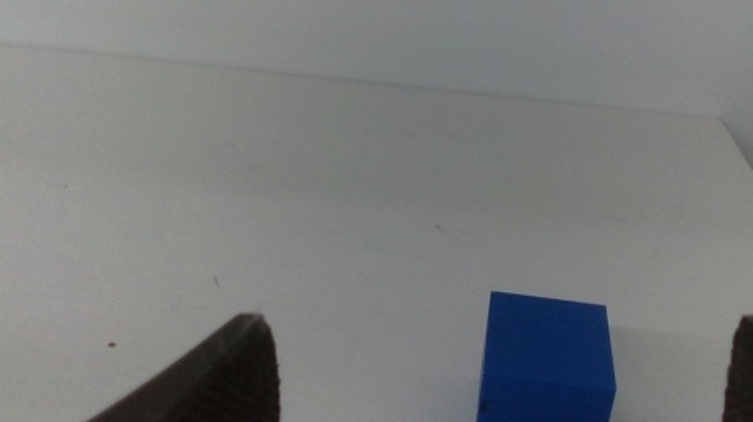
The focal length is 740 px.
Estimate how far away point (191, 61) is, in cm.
65.7
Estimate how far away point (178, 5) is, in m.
0.63
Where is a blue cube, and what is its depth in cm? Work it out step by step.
Location: (549, 385)
Edges: (483, 376), (615, 390)
Size in the image = sqrt((615 - 483)**2 + (390 - 376)**2) = 133 px
Actual size ~ 4.7 cm
Depth = focal length * actual size / size in the image = 740 * 4.7 / 133 = 26.2 cm
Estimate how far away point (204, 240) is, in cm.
41.3
